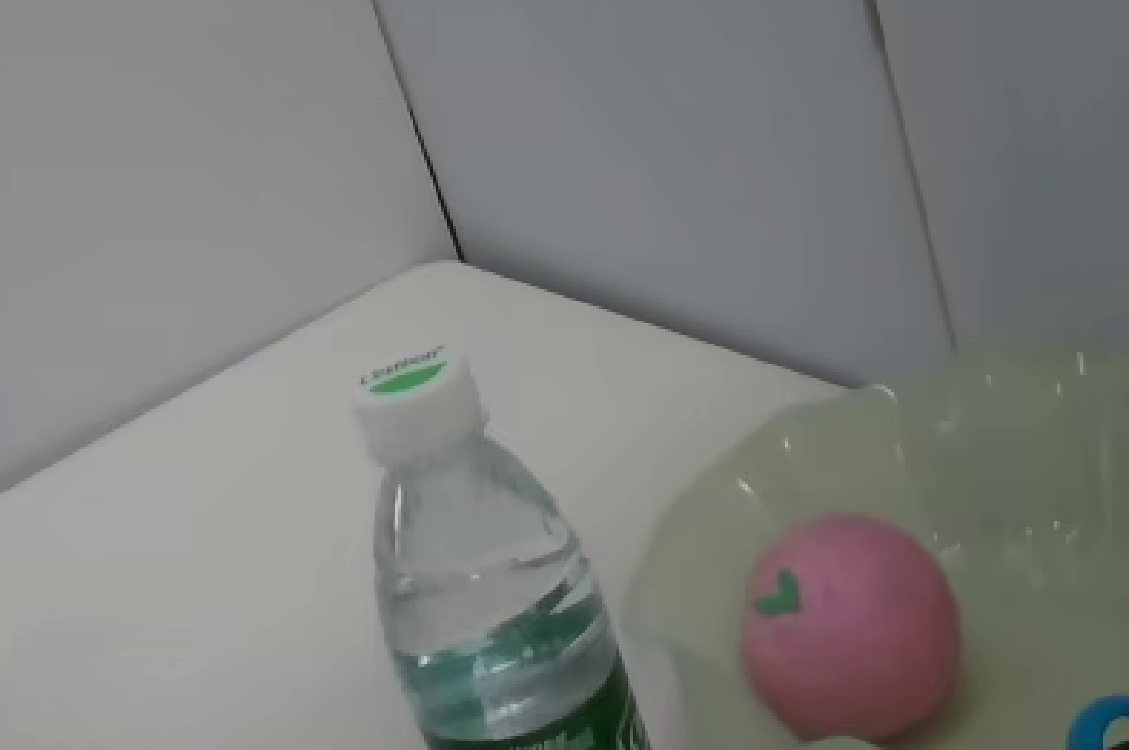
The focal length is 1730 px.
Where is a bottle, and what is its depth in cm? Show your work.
Pixel: (511, 697)
Edges: (394, 663), (601, 595)
Span in the image = sqrt((601 - 394)**2 + (663 - 595)**2) = 218 px
Real span ~ 5.8 cm
Distance = focal length * real span / span in the image = 1730 * 5.8 / 218 = 46.0 cm
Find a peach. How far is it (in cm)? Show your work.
Pixel: (852, 622)
Edges: (746, 628), (961, 628)
Span in the image = 961 - 746 = 215 px
Real span ~ 6.2 cm
Distance = focal length * real span / span in the image = 1730 * 6.2 / 215 = 49.9 cm
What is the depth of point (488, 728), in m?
0.456
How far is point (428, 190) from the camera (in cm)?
99.5
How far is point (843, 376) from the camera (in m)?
0.731
